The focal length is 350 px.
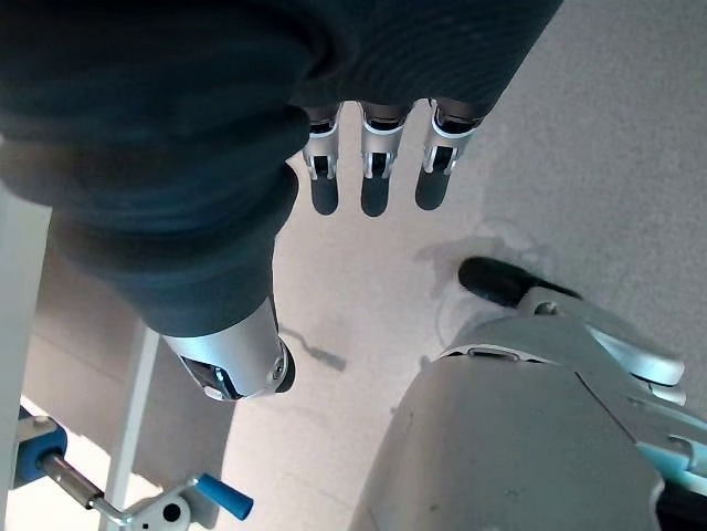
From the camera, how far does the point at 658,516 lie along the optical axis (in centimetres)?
15.2

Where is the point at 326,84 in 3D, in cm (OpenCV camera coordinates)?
(-0.2, -4.5, 7.9)

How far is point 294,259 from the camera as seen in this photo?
77.5cm

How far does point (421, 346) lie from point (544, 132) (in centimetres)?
43.2

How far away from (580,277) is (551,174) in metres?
0.180

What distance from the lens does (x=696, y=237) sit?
0.523m

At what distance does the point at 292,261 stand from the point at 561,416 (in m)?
0.667

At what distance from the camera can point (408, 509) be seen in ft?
0.457

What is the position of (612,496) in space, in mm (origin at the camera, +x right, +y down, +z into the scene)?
(101, 79, 127)

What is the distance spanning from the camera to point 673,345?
535 millimetres

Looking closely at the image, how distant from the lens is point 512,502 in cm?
12.3

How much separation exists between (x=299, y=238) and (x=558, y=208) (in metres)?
0.489

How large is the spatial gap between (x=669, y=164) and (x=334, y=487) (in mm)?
847

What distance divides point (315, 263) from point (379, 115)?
0.608 m

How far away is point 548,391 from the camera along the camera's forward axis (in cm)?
16.1

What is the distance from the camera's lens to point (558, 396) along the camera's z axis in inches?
6.23

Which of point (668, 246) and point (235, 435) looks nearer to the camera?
point (668, 246)

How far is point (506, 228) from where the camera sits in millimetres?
621

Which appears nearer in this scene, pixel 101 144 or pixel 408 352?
pixel 101 144

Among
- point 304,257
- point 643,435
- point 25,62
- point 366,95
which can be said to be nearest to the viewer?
point 25,62

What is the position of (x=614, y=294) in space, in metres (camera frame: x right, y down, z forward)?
(0.448, 0.020, 0.565)

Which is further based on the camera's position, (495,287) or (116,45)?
(495,287)

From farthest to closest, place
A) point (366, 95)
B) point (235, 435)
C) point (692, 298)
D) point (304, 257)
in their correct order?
1. point (235, 435)
2. point (304, 257)
3. point (692, 298)
4. point (366, 95)
